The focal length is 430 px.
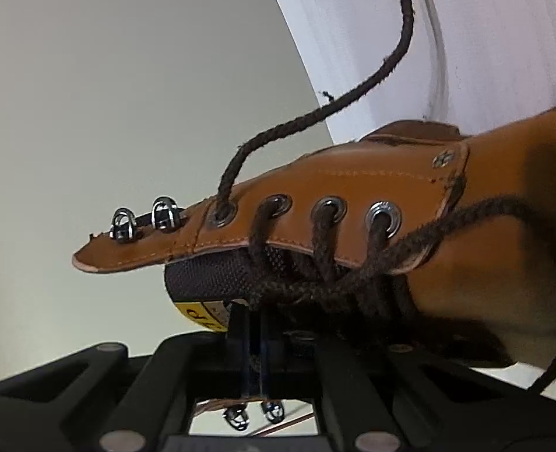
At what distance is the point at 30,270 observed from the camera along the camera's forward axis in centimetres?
145.3

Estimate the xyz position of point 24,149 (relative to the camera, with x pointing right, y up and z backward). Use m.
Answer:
(-0.900, 0.275, -1.346)

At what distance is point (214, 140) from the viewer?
5.191 ft

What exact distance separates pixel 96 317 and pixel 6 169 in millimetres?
674

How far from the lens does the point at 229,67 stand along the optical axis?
5.024 ft

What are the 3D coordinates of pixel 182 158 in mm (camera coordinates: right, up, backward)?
(-351, 247, -1557)

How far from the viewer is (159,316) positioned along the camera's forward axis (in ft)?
5.505

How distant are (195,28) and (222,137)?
0.426m

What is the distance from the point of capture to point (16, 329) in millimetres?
1481

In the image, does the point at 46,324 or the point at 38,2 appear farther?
the point at 46,324

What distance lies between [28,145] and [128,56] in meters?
0.482

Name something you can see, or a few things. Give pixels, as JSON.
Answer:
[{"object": "boot", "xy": [540, 230]}]

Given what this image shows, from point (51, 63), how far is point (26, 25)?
17.9 centimetres

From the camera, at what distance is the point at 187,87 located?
149.9 centimetres

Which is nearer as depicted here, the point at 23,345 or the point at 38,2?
the point at 38,2

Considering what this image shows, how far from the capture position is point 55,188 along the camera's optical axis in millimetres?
1419

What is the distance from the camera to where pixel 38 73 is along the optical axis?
51.06 inches
